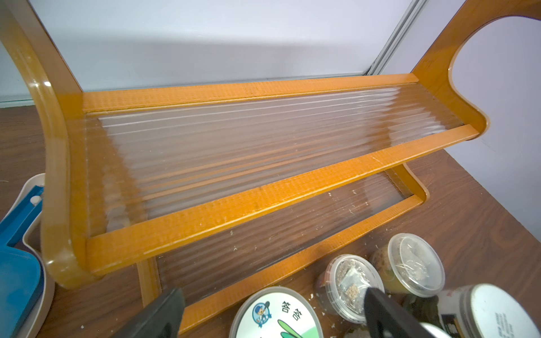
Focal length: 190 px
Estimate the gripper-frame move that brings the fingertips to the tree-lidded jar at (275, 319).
0.2 in right / 3.6 in down / 1.4 in forward

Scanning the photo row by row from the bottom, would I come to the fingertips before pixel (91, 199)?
yep

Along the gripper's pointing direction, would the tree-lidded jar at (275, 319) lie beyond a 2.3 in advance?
nope

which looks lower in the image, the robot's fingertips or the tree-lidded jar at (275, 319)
the tree-lidded jar at (275, 319)

